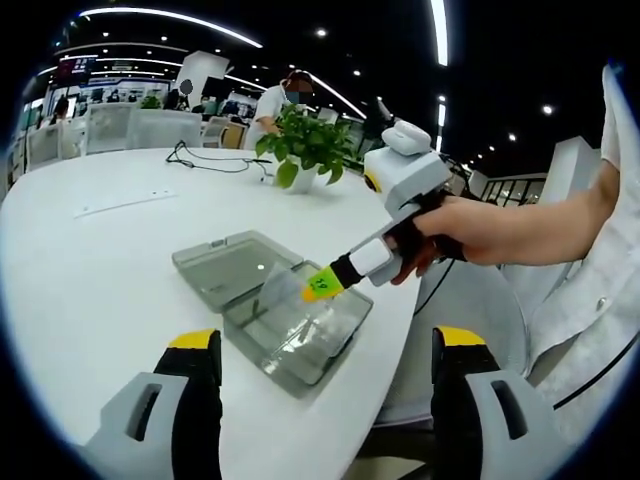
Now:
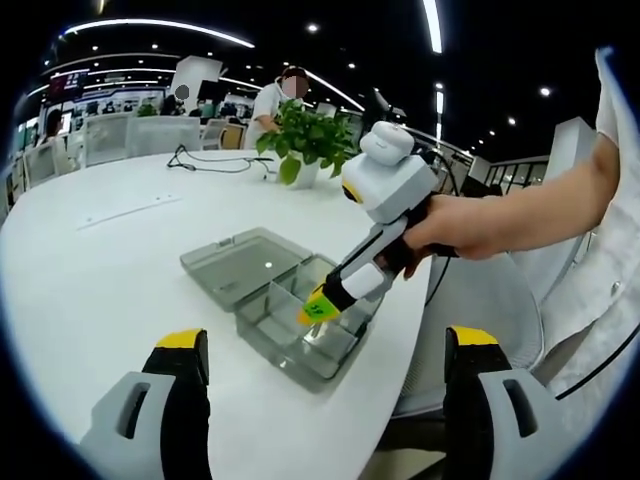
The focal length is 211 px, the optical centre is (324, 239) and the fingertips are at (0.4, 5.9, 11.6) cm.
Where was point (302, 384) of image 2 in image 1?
[286, 389]
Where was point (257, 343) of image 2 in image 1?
[243, 346]
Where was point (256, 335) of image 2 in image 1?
[243, 338]
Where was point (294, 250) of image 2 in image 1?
[285, 255]
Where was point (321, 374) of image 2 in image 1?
[305, 380]
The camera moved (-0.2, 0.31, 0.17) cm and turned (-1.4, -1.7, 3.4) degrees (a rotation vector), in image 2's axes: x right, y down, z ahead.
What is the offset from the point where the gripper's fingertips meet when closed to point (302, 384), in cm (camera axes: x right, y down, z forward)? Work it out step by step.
In image 1: (286, 389)
Lens distortion: too large to triangulate
Depth by eye ≈ 17.2 cm
Right of the camera ≈ -2.2 cm
Down from the camera ≈ 14.4 cm
From the fingertips = (right, down, depth) - fingertips = (-2.2, 14.4, 17.2) - (0.4, 5.9, 11.6) = (-2.6, 8.5, 5.6) cm
Between the fingers? no
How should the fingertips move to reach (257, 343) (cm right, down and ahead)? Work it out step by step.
In image 1: (243, 346)
Lens distortion: too large to triangulate
Depth by eye ≈ 18.1 cm
Right of the camera ≈ -6.5 cm
Down from the camera ≈ 10.2 cm
From the fingertips = (right, down, depth) - fingertips = (-6.5, 10.2, 18.1) - (0.4, 5.9, 11.6) = (-6.9, 4.3, 6.5) cm
Between the fingers? no
